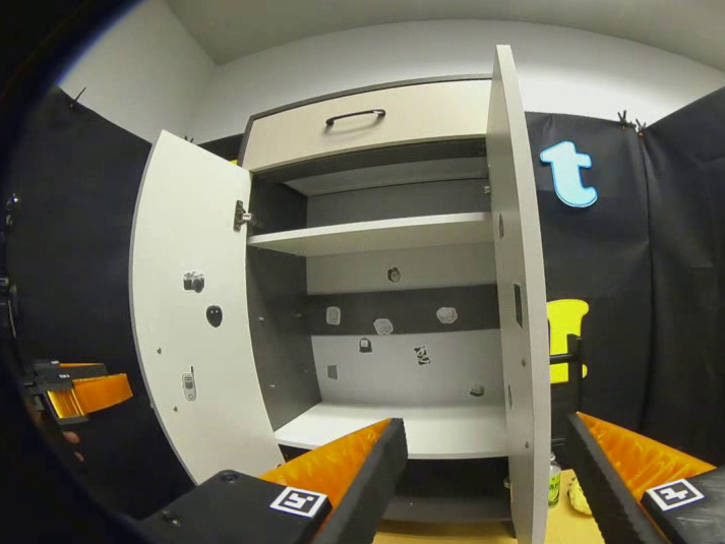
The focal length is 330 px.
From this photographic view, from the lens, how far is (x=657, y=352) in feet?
2.379

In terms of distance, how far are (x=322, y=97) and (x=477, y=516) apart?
1033 mm

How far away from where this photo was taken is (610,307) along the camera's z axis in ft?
2.632

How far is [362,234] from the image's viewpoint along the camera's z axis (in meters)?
0.572

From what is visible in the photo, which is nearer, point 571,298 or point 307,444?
point 307,444

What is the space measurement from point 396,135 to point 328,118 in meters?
0.144

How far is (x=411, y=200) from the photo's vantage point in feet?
2.560

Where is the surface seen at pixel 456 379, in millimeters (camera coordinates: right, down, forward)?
(217, 305, 744)

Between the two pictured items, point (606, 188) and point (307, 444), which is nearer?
point (307, 444)

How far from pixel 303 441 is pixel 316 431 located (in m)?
0.058

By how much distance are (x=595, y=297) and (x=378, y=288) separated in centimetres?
67.3

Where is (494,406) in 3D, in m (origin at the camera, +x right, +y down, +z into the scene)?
(0.292, 0.370, 0.672)

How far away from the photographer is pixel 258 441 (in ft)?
1.687

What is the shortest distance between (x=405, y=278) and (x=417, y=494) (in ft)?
2.020

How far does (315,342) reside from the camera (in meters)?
0.837

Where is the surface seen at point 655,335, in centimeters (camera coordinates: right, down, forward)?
(95.6, 25.5, 74.6)

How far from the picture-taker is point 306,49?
1.250 meters

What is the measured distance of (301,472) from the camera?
0.335ft

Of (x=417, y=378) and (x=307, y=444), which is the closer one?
(x=307, y=444)

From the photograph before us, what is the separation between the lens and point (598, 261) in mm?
823

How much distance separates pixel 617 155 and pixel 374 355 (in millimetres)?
1123
